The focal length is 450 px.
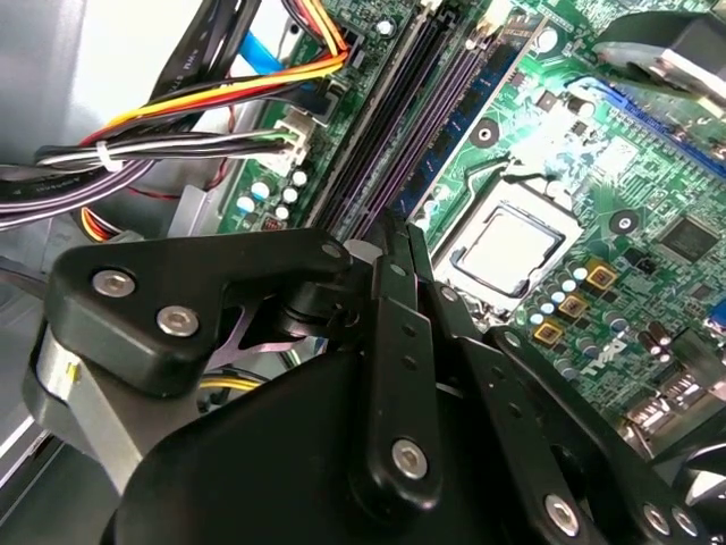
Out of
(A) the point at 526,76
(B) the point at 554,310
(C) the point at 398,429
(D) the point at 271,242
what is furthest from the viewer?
(B) the point at 554,310

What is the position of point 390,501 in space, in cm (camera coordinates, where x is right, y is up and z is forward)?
(0.4, -3.0, 5.9)

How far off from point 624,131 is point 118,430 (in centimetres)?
19.6

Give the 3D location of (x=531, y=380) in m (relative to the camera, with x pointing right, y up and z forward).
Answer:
(0.041, -0.027, 0.107)

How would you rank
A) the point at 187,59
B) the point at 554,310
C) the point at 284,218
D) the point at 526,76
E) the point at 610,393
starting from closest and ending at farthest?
1. the point at 187,59
2. the point at 526,76
3. the point at 284,218
4. the point at 554,310
5. the point at 610,393

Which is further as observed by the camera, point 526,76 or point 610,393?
point 610,393

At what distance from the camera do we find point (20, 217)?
0.464 feet

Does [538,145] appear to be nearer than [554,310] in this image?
Yes

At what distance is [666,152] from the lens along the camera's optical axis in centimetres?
18.0

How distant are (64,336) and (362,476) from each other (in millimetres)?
51

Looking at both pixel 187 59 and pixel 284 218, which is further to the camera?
pixel 284 218

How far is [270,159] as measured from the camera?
163 millimetres

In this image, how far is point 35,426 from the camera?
17.6 centimetres

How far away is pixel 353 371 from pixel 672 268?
0.618 ft

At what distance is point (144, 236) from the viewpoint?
0.758ft

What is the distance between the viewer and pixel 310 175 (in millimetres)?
188

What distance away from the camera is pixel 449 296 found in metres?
0.127

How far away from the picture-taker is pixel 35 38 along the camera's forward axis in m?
0.192

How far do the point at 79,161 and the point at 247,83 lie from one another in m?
0.058

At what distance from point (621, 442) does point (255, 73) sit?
0.468 ft

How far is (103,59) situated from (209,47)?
101mm

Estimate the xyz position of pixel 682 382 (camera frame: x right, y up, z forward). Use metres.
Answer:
(0.165, -0.058, 0.229)

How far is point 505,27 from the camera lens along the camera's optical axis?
155mm
